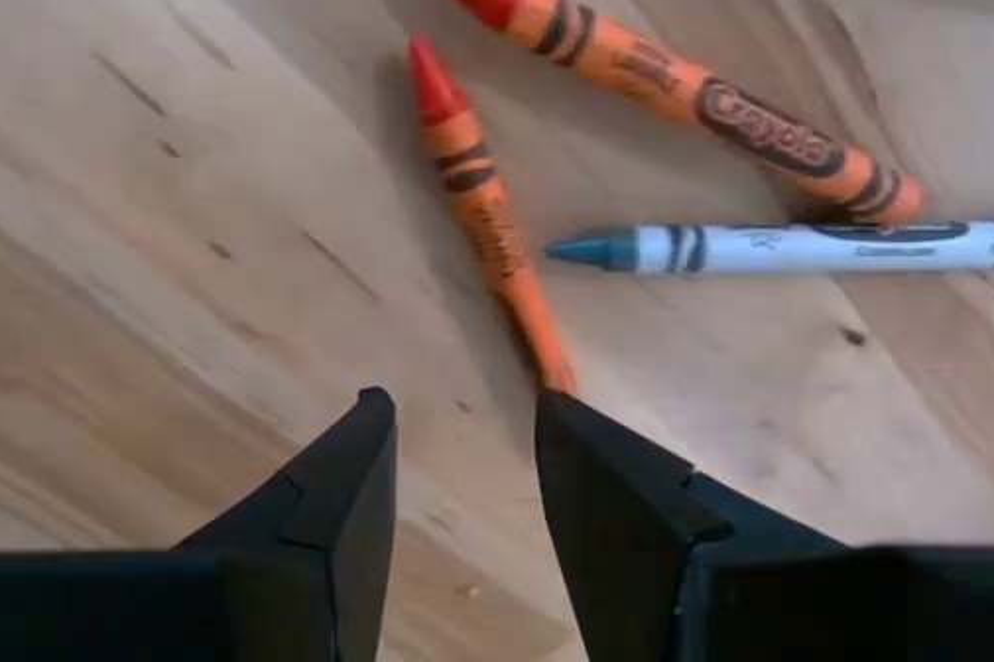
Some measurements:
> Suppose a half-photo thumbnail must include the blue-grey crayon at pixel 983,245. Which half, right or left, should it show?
Right.
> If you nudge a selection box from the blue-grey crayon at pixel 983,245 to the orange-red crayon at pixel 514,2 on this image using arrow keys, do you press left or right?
Left.
